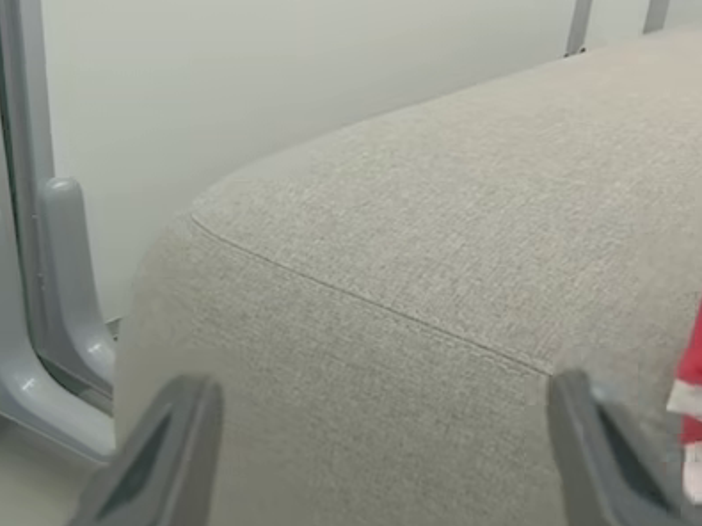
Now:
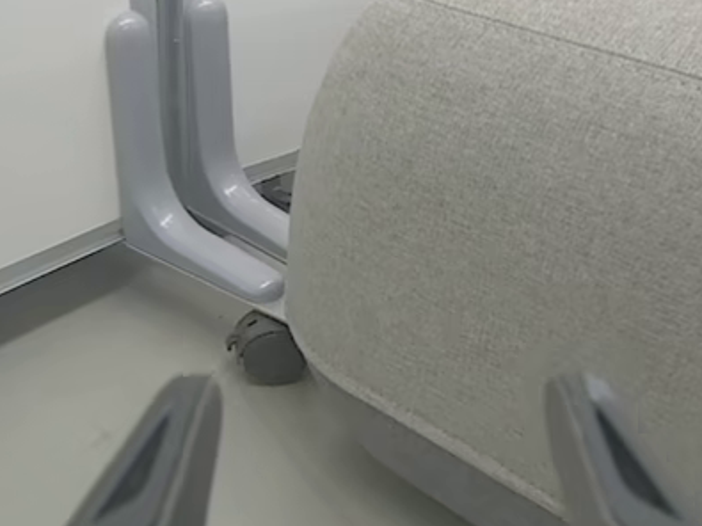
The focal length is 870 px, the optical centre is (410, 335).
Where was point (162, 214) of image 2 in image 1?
[23, 379]
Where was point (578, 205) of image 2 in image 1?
[320, 422]
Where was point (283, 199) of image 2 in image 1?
hidden
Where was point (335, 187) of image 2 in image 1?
[138, 388]
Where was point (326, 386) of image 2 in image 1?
out of view
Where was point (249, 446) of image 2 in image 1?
out of view
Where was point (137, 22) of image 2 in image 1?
out of view
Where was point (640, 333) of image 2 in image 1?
out of view
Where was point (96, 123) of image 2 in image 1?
out of view
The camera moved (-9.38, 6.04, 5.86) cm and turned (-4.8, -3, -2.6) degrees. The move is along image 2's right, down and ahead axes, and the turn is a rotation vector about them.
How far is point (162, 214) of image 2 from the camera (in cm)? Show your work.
In image 1: (23, 379)
Lens distortion: small
Corrected for the turn = (23, 379) rotated by (4.8, 3, 2.6) degrees = (76, 290)
Parallax in x = 76 - 162 = -86 px
Pixels from centre = 76 - 410 = -334 px
Depth = (focal length * move right - pixels from centre * move ahead) / parallax = (870 * (-9.38) - (-334) * 5.86) / (-86) = (-8160.6 - (-1957.24)) / (-86) = -6203.36 / (-86) = 72.1 cm
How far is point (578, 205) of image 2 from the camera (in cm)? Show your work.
In image 1: (320, 422)
Lens distortion: small
Corrected for the turn = (320, 422) rotated by (4.8, 3, 2.6) degrees = (364, 346)
Parallax in x = 364 - 578 = -214 px
Pixels from centre = 364 - 410 = -46 px
Depth = (focal length * move right - pixels from centre * move ahead) / parallax = (870 * (-9.38) - (-46) * 5.86) / (-214) = (-8160.6 - (-269.56)) / (-214) = -7891.04 / (-214) = 36.9 cm
